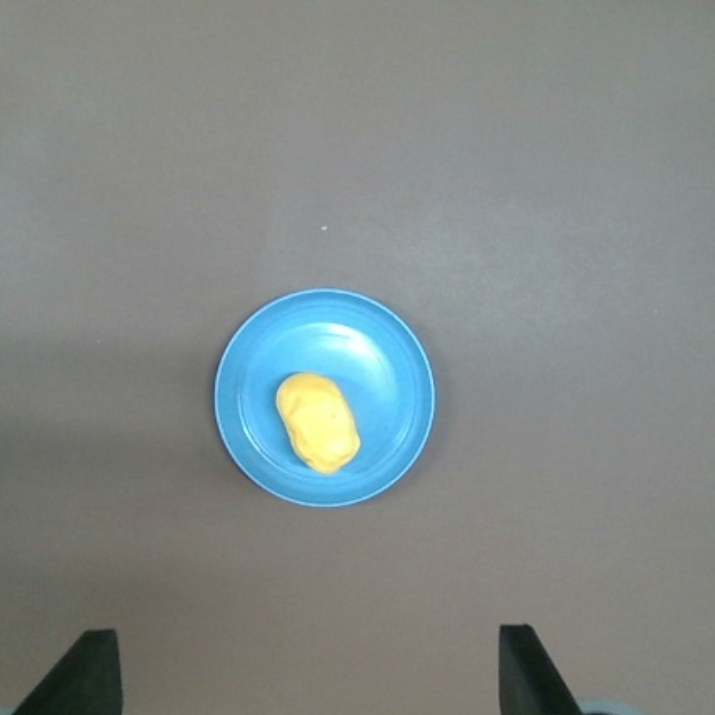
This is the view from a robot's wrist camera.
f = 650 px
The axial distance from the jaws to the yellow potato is 39.2 centimeters.
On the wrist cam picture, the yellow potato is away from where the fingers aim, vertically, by 1.0 centimeters up.
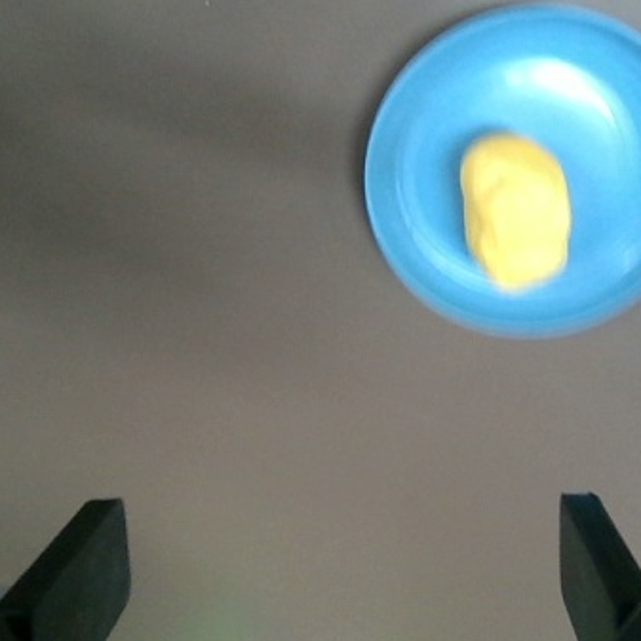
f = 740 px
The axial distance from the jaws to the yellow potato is 24.8 centimeters.
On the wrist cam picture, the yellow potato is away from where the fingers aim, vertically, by 6.4 centimeters up.
